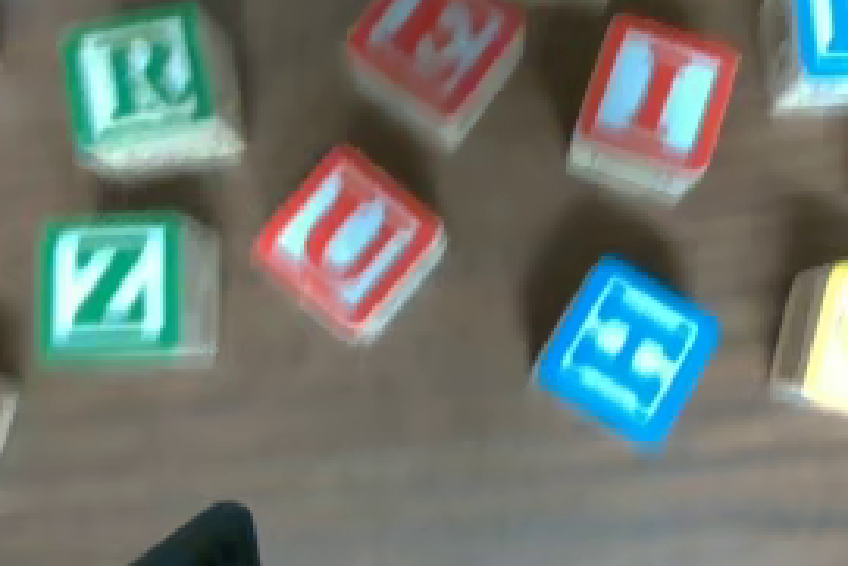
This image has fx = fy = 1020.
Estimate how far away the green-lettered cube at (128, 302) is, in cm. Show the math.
Actual size ≈ 3.1 cm
Endpoints: (128, 214), (128, 361)
Apparent size = 361 - 214 = 147 px
Depth = focal length × actual size / apparent size = 1020 × 3.1 / 147 = 21.5 cm
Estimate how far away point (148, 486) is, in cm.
23.4
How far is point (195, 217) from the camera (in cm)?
24.5
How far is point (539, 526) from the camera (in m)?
0.238
